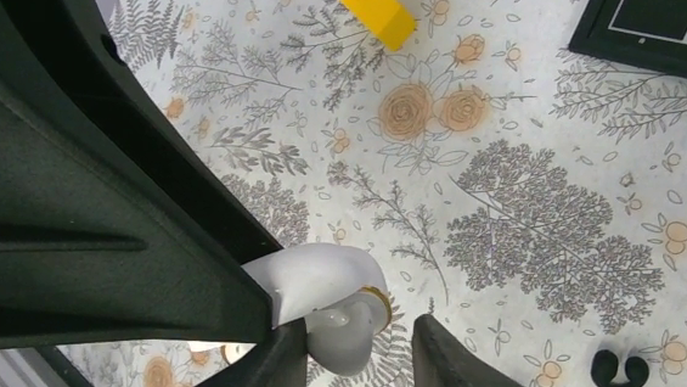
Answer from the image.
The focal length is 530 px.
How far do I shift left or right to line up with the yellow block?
Right 8 millimetres
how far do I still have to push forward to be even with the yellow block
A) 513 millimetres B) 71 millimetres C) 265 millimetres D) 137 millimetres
C
